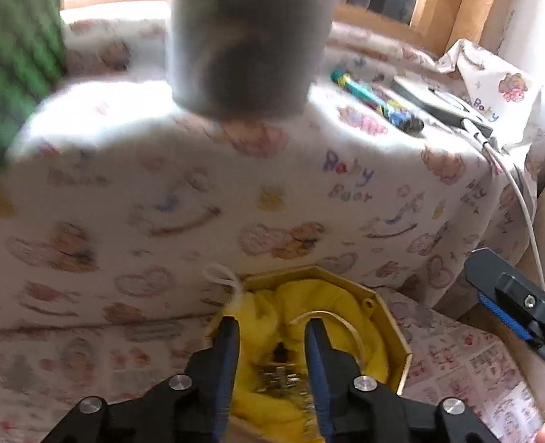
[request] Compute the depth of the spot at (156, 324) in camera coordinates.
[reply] approximately 19 cm
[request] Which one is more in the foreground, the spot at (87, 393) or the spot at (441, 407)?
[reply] the spot at (441, 407)
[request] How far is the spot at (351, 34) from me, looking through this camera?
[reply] approximately 20 cm
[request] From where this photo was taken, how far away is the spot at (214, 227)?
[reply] approximately 15 cm
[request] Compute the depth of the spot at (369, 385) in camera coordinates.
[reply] approximately 7 cm
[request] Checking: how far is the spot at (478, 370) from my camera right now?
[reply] approximately 21 cm
